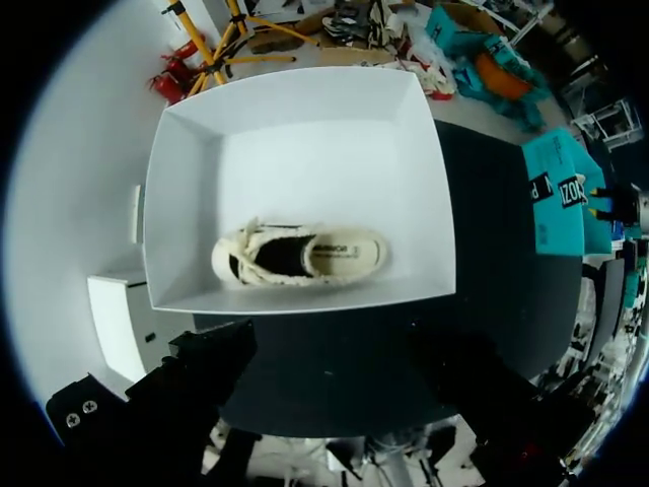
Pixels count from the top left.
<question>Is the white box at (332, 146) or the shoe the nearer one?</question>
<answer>the shoe</answer>
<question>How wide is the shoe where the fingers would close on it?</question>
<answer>2.9 inches</answer>
